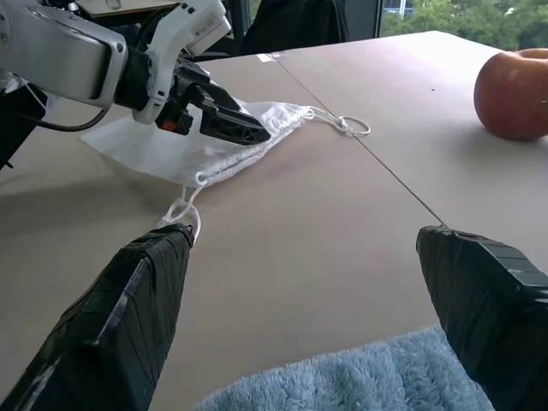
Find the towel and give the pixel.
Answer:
(342, 386)

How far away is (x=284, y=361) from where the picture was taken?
17.0 centimetres

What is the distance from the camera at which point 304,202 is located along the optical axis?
27.9 centimetres

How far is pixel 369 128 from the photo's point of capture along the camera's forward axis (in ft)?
1.209

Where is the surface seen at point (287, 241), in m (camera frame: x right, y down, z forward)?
(0.013, 0.027, 0.245)

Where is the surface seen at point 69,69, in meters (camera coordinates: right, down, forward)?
(-0.142, -0.096, 0.240)

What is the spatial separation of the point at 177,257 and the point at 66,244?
0.714ft

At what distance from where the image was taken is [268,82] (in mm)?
534

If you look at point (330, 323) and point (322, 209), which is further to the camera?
point (322, 209)

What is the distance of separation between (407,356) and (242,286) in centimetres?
10.8

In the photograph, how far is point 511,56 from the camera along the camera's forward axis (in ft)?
1.045

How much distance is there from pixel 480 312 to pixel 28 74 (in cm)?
29.3

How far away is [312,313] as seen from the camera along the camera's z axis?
0.643 feet

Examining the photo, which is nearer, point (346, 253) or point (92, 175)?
point (346, 253)

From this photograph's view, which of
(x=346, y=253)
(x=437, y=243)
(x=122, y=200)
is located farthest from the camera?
(x=122, y=200)

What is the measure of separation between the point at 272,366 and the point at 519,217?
0.680ft

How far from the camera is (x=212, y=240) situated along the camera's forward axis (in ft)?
0.826

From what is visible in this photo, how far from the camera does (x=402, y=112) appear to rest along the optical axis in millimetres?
397
